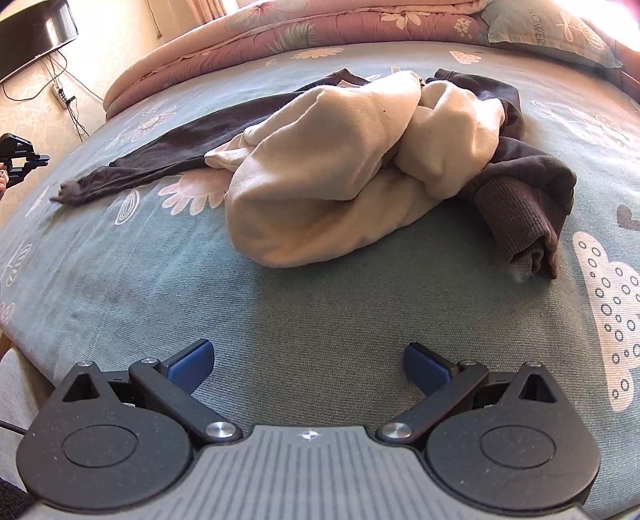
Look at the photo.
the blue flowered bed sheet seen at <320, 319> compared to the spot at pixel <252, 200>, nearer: spot at pixel <252, 200>
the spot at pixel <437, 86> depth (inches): 6.2
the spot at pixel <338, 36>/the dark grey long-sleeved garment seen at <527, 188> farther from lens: spot at pixel <338, 36>
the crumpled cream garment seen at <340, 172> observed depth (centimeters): 13.2
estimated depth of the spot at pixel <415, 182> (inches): 7.2
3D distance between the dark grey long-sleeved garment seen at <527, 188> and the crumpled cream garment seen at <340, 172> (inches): 4.2
